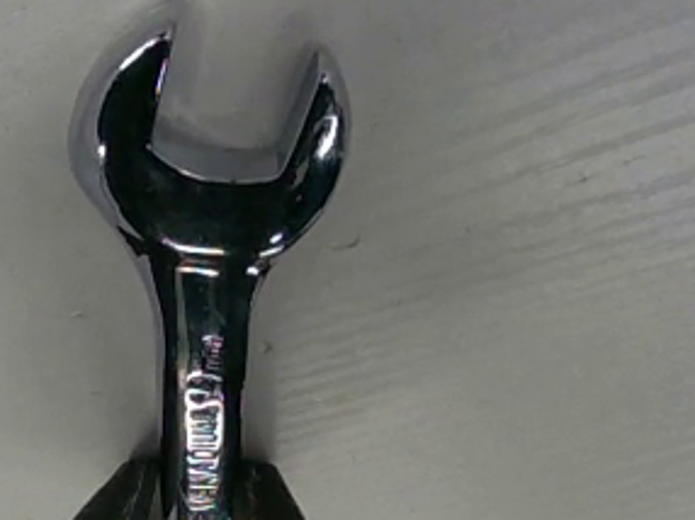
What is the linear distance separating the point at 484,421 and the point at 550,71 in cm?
5.7

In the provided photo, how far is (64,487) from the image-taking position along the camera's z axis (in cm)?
14.1

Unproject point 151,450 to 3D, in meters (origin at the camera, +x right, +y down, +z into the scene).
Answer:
(-0.029, 0.028, 0.138)

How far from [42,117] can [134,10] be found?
16 millimetres

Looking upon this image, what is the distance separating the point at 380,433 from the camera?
14.1cm

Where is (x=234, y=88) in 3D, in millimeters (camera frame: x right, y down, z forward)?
(-12, -18, 101)

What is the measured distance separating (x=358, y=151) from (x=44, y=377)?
5.3 centimetres

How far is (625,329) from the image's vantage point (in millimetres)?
132

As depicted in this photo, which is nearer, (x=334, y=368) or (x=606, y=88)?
(x=606, y=88)

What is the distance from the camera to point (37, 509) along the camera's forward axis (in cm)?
14.4

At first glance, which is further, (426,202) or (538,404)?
(538,404)

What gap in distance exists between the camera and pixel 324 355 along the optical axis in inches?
5.07

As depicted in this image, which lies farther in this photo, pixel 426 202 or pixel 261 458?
pixel 261 458

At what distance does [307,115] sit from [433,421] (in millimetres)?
57

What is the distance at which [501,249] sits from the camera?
12.0 cm

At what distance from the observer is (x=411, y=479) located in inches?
5.86

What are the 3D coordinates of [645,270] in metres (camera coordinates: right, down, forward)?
(0.037, 0.002, 0.126)

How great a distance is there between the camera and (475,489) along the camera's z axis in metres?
0.15

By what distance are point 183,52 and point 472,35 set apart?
0.03 meters

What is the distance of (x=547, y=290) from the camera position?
0.13 m

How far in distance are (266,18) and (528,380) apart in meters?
0.07
